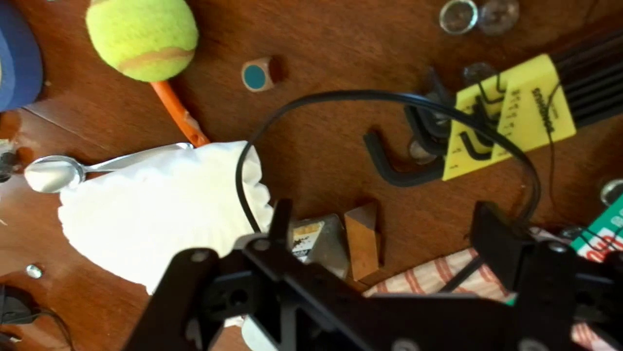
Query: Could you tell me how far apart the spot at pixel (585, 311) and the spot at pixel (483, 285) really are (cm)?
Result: ~16.0 cm
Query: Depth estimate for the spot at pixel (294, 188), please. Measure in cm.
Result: ~29.2 cm
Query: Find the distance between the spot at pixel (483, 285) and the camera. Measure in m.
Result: ~0.263 m
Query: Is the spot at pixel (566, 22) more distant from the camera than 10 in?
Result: Nope
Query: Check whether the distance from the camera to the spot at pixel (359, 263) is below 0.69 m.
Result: Yep
